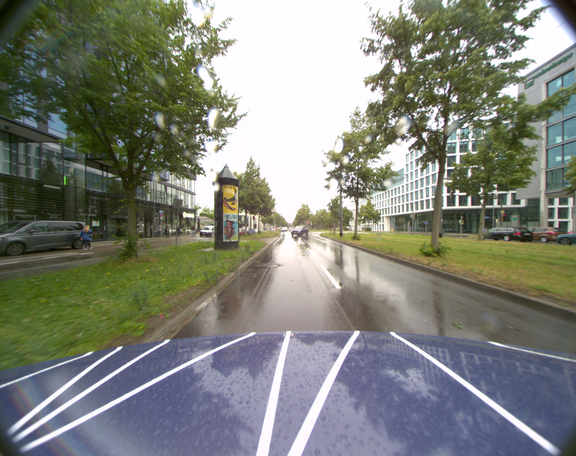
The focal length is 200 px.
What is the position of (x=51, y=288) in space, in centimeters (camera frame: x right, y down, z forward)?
(-593, 146, 505)

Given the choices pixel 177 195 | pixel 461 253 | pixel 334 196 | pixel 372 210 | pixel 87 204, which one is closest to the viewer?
pixel 461 253

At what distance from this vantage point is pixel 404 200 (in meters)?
73.7

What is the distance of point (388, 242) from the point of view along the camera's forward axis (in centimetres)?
1723

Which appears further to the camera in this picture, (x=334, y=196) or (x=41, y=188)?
(x=334, y=196)

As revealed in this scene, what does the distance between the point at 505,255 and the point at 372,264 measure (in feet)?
22.4

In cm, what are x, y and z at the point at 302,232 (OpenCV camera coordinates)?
(228, 39, 3387)

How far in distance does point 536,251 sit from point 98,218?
34125mm

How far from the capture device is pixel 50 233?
39.8 feet

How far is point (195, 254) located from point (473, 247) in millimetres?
17082

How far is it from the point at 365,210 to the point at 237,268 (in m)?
71.3

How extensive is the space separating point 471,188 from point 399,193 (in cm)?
6394

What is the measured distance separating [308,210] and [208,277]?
6764 cm

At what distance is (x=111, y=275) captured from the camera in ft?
20.8

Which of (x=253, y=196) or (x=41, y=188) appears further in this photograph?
(x=253, y=196)

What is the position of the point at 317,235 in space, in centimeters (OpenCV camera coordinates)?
(459, 82, 3255)

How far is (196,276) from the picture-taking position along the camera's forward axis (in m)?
5.49

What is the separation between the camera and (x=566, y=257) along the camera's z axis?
889 centimetres

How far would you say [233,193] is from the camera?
1226 centimetres

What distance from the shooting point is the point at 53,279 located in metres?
5.57

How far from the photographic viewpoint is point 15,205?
14074 mm

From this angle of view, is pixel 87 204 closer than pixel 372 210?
Yes

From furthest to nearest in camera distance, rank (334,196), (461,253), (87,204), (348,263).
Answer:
(334,196), (87,204), (461,253), (348,263)
